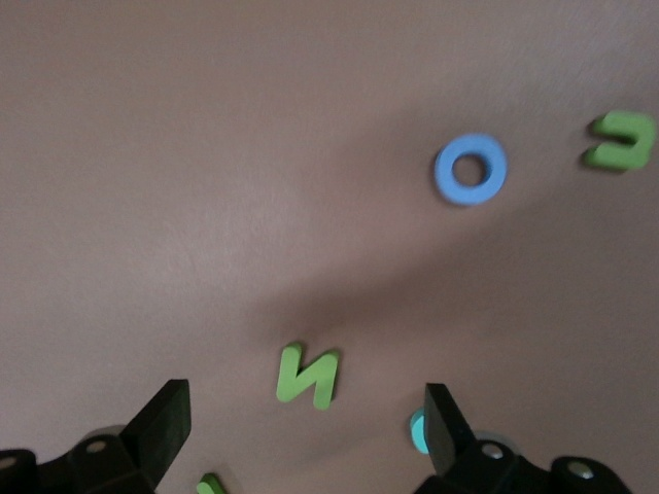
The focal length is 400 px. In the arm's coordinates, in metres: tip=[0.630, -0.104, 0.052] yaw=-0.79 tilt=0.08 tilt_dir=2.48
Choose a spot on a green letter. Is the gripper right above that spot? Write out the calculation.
Green letter: at (321, 373)
Where the gripper would land: (320, 360)
Offset right in the image ≈ 0.000 m
Offset up in the image ≈ -0.007 m
Image right, in the arm's axes = (cos(yaw), sin(yaw)) = (cos(-0.79), sin(-0.79)) = (0.704, -0.710)
Image up, in the arm's axes = (-sin(yaw), cos(yaw)) = (0.710, 0.704)
Move = offset right × image right + offset up × image up = 0.000 × (0.704, -0.710) + (-0.007) × (0.710, 0.704) = (-0.005, -0.005) m
Target = tip + move = (0.630, -0.104) + (-0.005, -0.005) = (0.625, -0.109) m
Length of the move = √((-0.005)² + (-0.005)²) = 0.007 m
Lined up (within 0.02 m)? 0.007 < 0.02, so yes
